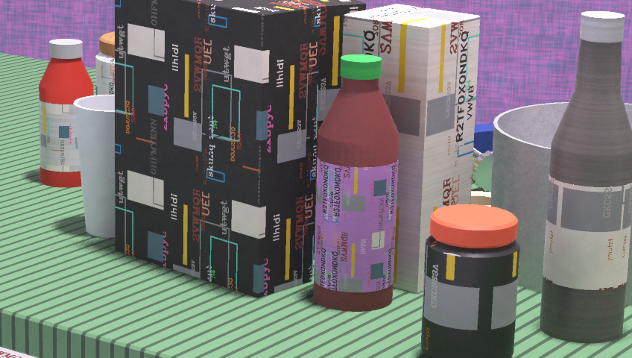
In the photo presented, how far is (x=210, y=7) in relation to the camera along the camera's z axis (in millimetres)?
1313

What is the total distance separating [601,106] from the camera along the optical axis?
122.4cm

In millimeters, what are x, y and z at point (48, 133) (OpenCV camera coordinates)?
(-244, -42, 1614)

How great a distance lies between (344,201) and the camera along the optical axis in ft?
4.228

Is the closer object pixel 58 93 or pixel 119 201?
pixel 119 201

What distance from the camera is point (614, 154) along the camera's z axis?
1223 millimetres

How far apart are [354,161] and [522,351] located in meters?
0.182

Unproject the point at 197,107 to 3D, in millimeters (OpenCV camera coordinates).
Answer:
(-90, -55, 1342)

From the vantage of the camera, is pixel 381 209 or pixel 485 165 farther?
pixel 485 165

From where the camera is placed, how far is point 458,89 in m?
1.349

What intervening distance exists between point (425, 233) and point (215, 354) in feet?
0.714

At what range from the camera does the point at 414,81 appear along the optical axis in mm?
1317

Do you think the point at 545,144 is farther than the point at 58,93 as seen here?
No

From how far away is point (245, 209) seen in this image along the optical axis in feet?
4.346

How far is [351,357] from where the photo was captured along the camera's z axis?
121.5 centimetres

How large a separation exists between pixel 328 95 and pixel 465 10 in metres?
2.593

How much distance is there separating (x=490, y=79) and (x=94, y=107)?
8.420 ft
